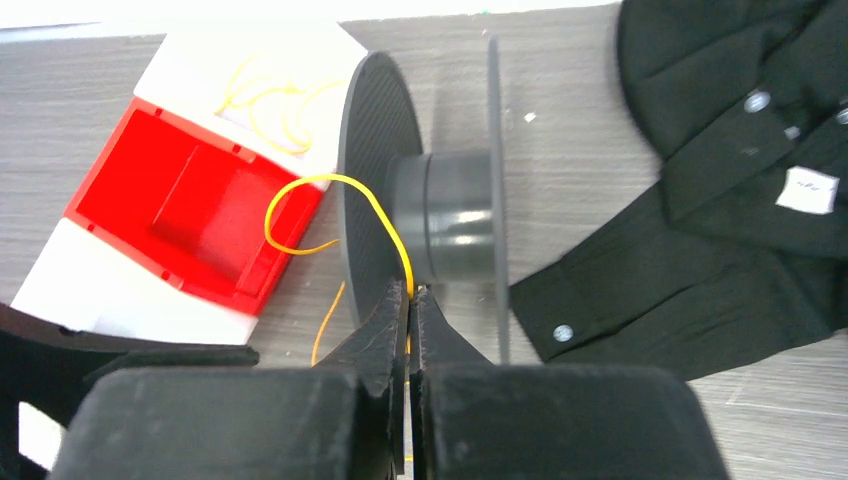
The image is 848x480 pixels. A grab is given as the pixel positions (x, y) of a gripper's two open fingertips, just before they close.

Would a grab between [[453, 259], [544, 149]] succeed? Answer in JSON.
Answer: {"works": true}

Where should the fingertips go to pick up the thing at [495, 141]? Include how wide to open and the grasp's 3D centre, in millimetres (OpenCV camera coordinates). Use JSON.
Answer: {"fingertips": [[471, 201], [527, 198]], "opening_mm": 28, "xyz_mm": [42, -23, 223]}

